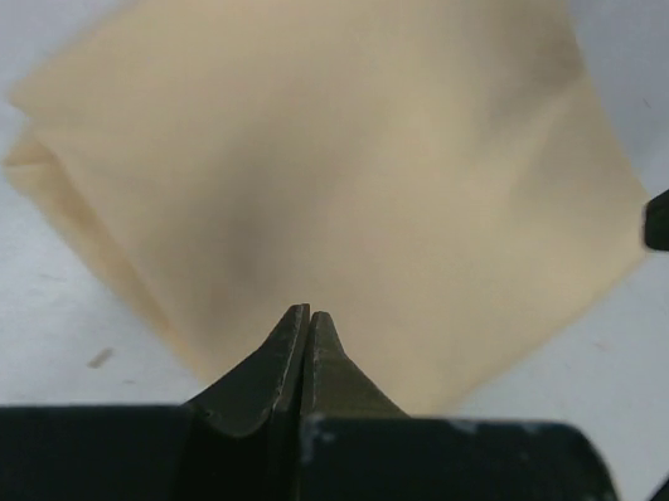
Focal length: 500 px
I'd like the distance from the camera to the spot at pixel [142, 266]. I need it in centimeters. Digits only.
22.5

How much depth separates the spot at pixel [313, 150] from the spot at pixel [474, 405]? I need it in centimeters. Digits only.
5.2

I'd like the distance from the camera to the spot at pixel [360, 194]. I need it in centimeters. Digits only.
25.1

The spot at pixel [183, 184] further away than the spot at pixel [663, 390]? Reply YES or NO.
NO

how far away is the spot at pixel [629, 334] from the camera in this shot
I need it in centimeters. Digits only.
31.9

How far is it from the spot at pixel [663, 390] over to the spot at pixel [183, 184]? I need it in centimeters. Digits only.
33.9

